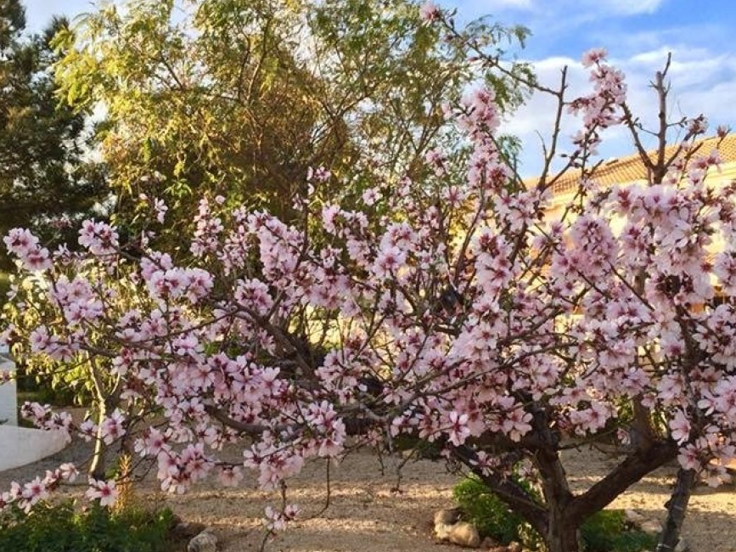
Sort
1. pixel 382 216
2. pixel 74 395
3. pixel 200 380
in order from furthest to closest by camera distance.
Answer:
pixel 74 395 → pixel 382 216 → pixel 200 380

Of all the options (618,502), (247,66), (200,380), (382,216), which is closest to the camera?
(200,380)

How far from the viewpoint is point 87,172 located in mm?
17301

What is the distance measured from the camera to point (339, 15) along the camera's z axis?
900cm

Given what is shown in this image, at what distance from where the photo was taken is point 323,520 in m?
6.24

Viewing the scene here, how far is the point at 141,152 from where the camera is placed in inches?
352

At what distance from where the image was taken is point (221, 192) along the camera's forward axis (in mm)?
8440

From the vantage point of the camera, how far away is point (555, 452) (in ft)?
10.2

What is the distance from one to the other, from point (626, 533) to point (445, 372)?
363cm

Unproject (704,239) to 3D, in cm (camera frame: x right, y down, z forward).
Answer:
(78, -9, 215)

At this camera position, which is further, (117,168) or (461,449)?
(117,168)

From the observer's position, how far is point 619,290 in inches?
105

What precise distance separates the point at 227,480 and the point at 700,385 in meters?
1.33

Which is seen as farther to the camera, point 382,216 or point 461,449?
point 382,216

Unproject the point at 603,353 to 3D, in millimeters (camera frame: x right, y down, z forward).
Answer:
(605, 200, 2377)

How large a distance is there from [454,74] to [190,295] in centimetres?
678

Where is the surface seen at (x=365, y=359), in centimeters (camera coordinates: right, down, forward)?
(-1, 31, 335)

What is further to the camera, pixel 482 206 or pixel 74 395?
pixel 74 395

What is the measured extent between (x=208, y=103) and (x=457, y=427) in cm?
673

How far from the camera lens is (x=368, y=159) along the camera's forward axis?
7.88m

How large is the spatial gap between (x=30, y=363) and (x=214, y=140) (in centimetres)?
268

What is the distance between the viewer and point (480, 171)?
304 cm

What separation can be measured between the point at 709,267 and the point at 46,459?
320 inches
